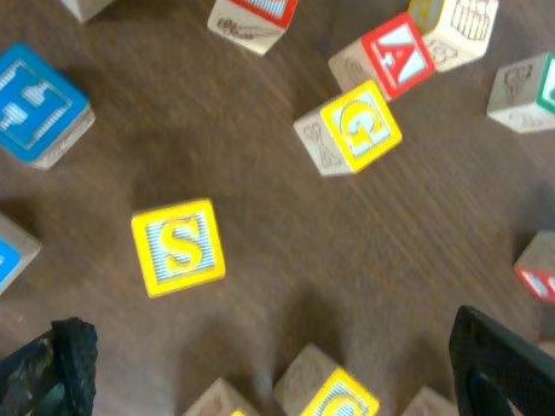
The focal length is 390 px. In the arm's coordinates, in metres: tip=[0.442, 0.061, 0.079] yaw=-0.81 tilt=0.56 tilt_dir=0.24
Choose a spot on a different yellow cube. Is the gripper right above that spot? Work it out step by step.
Different yellow cube: at (175, 229)
Spot straight below the gripper: (200, 276)
Error right in the picture: about -0.013 m
Error up in the picture: about 0.024 m
Picture right, in the arm's axes = (cos(yaw), sin(yaw)) = (cos(-0.81), sin(-0.81)) = (0.689, -0.724)
Picture up, in the arm's axes = (-sin(yaw), cos(yaw)) = (0.724, 0.689)
Move = error right * picture right + error up * picture up = -0.013 * (0.689, -0.724) + 0.024 * (0.724, 0.689) = (0.008, 0.026) m
Target = tip + move = (0.442, 0.061) + (0.008, 0.026) = (0.450, 0.087) m
Distance to move = sqrt(0.008^2 + 0.026^2) = 0.027 m
Lined up (within 0.02 m)? 0.027 >= 0.02, so no
